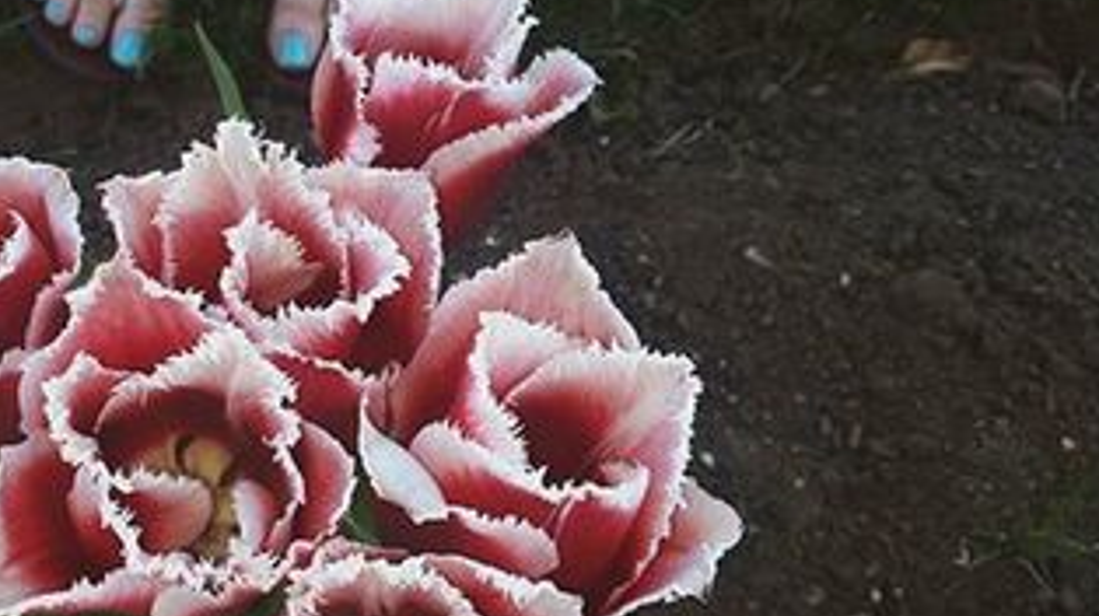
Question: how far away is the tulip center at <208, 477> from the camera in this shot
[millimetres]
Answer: 704 millimetres.

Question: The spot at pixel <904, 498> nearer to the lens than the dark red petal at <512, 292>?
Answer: No.

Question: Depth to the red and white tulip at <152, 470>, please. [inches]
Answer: Roughly 27.5 inches from the viewpoint.

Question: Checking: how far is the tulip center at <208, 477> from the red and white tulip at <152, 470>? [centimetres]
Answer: It's about 1.3 centimetres.

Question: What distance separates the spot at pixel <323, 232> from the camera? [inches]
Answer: Depth: 28.1 inches.

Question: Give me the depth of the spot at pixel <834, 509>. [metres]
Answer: Roughly 1.194 metres from the viewpoint.

